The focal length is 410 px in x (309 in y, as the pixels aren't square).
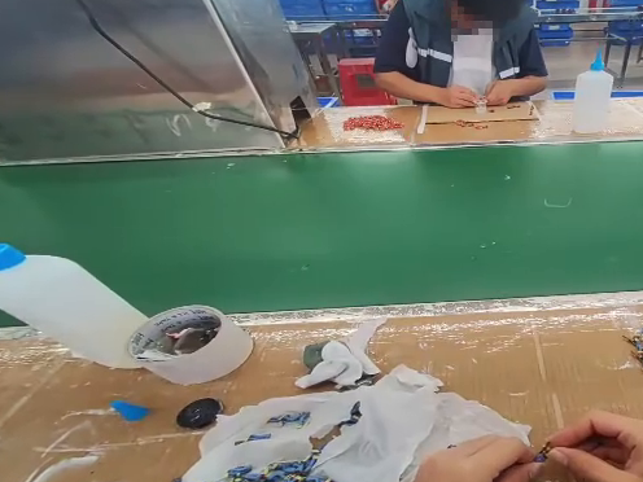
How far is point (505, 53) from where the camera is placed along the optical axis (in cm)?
115.1

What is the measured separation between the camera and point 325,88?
4.096 metres

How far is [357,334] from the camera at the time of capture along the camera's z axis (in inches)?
17.95

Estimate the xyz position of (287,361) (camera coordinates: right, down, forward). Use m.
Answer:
(-0.034, 0.164, 0.460)

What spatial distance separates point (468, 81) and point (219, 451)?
1316 mm

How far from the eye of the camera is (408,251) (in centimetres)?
120.8

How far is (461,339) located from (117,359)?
0.323 metres

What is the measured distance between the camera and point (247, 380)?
0.454 m

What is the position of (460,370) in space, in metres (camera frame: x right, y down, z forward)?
(0.124, 0.166, 0.371)

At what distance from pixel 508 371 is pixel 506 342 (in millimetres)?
42

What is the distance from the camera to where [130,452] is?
0.420 metres

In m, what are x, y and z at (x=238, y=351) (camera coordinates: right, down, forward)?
(-0.078, 0.150, 0.476)

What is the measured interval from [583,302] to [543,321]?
2.50 inches

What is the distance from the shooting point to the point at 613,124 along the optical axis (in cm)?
84.7

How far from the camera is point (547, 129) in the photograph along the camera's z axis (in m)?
0.921

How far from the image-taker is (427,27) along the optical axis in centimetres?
117.4
